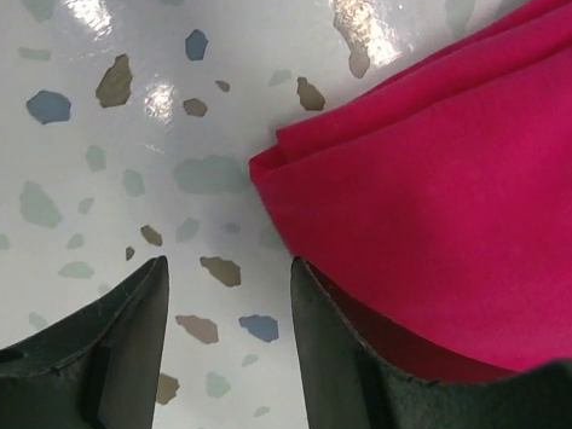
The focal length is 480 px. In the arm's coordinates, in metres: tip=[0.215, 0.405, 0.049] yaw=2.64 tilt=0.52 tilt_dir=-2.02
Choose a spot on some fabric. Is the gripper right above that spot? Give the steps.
Fabric: pixel (446, 193)
Where the gripper would land: (231, 223)
Gap right in the picture: about 0.065 m
Gap up in the picture: about 0.024 m
Picture right, in the arm's axes = (cos(yaw), sin(yaw)) = (cos(2.64), sin(2.64)) = (-0.877, 0.481)
Picture up, in the arm's axes = (-sin(yaw), cos(yaw)) = (-0.481, -0.877)
Move = gap right * picture right + gap up * picture up = 0.065 * (-0.877, 0.481) + 0.024 * (-0.481, -0.877) = (-0.069, 0.010) m
New position = tip + move = (0.215, 0.405) + (-0.069, 0.010) = (0.146, 0.415) m
Distance to move = sqrt((-0.069)^2 + 0.010^2) = 0.070 m
Lined up (within 0.02 m)? 0.070 >= 0.02, so no
